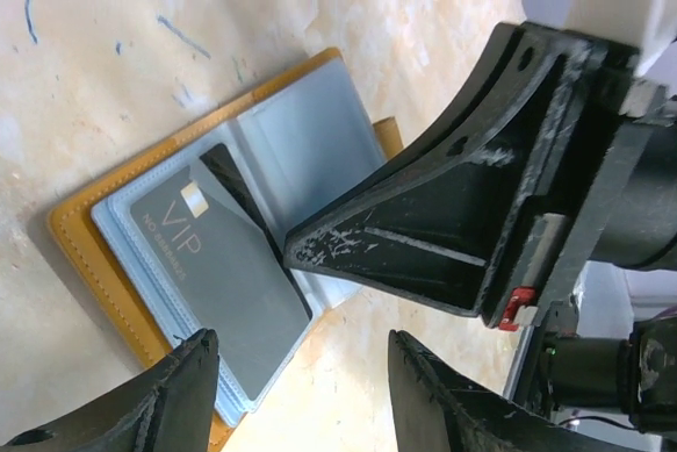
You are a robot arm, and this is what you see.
Can you estimate how long the grey VIP credit card at <206, 238> is?
Answer: 84mm
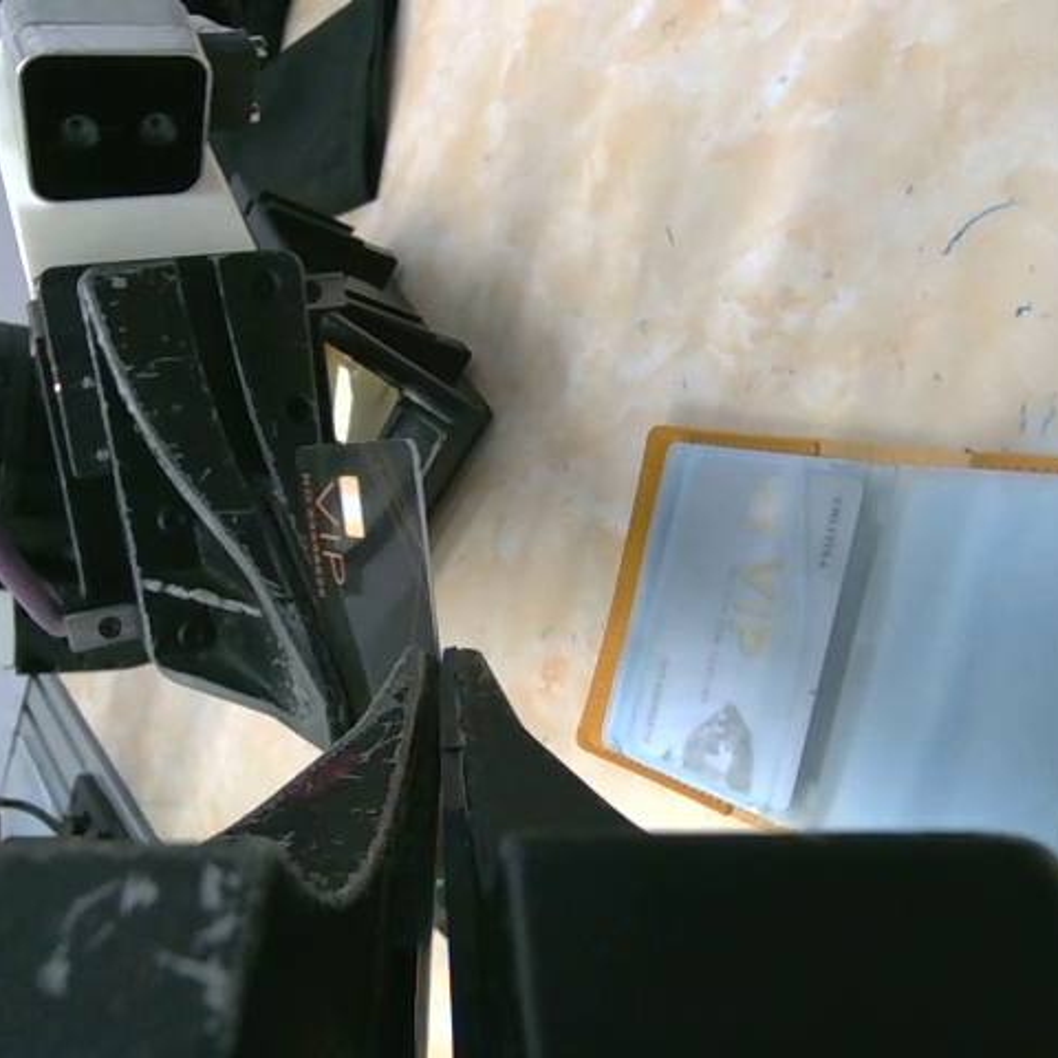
Can you estimate how long the thin credit card at <754, 512> is?
Answer: 92mm
